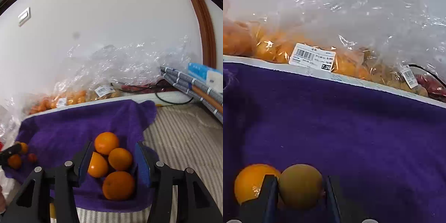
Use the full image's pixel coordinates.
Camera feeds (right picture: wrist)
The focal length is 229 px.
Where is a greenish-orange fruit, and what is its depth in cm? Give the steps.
Pixel: (300, 186)
Edges: (298, 164), (304, 208)
Apparent size = √((304 − 298)² + (208 − 164)²) = 44 px
Physical size ≈ 2.4 cm
Depth = focal length × physical size ÷ apparent size = 229 × 2.4 ÷ 44 = 12.5 cm
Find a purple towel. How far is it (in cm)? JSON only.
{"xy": [360, 134], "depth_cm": 23.5}
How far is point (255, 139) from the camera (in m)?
0.194
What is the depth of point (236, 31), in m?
0.301
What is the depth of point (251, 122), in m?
0.203
